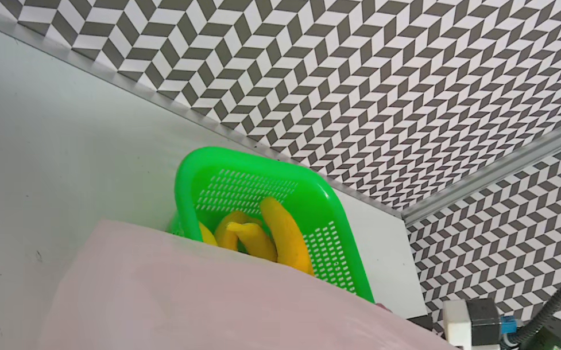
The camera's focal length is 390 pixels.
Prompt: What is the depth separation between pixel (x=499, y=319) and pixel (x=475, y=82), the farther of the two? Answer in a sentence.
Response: The range offset of pixel (x=475, y=82) beyond pixel (x=499, y=319) is 31.8 centimeters.

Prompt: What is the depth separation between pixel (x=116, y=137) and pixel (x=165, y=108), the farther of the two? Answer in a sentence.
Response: The range offset of pixel (x=165, y=108) beyond pixel (x=116, y=137) is 8.0 centimeters.

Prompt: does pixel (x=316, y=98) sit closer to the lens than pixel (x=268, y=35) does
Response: no

